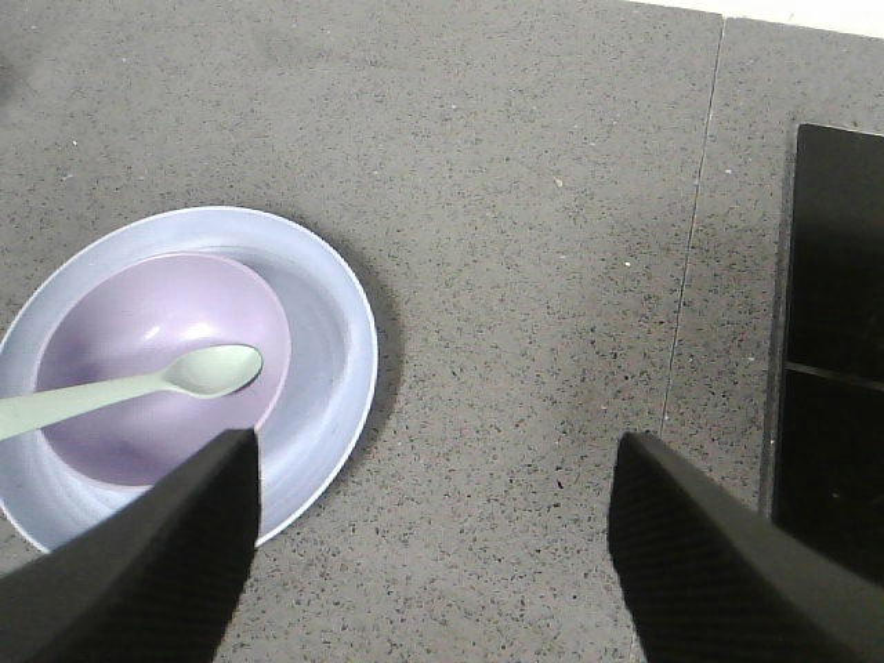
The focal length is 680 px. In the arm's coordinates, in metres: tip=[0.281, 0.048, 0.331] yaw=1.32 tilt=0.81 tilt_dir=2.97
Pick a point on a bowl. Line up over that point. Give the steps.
Bowl: pixel (170, 304)
Spot straight below the gripper: (473, 577)
Gap right in the picture ≈ -0.179 m
Gap up in the picture ≈ 0.149 m
Picture right, in the arm's axes = (cos(yaw), sin(yaw)) = (cos(1.32), sin(1.32)) = (0.248, 0.969)
Picture up, in the arm's axes = (-sin(yaw), cos(yaw)) = (-0.969, 0.248)
Move = gap right * picture right + gap up * picture up = -0.179 * (0.248, 0.969) + 0.149 * (-0.969, 0.248) = (-0.189, -0.136) m
Goal = tip + move = (0.281, 0.048) + (-0.189, -0.136) = (0.092, -0.088) m
Length of the move = sqrt((-0.189)^2 + (-0.136)^2) = 0.233 m
Already lined up (within 0.02 m)? 0.233 >= 0.02, so no
